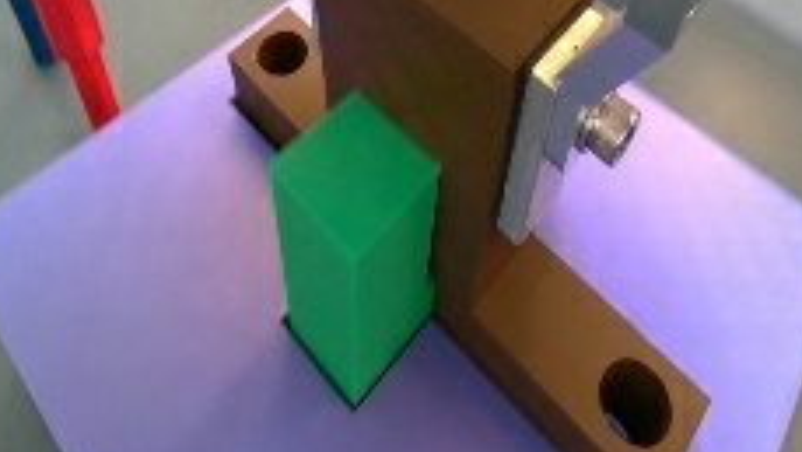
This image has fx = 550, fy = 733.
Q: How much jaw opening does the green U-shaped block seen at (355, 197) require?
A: About 37 mm.
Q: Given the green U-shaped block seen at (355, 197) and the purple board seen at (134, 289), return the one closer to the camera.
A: The green U-shaped block.
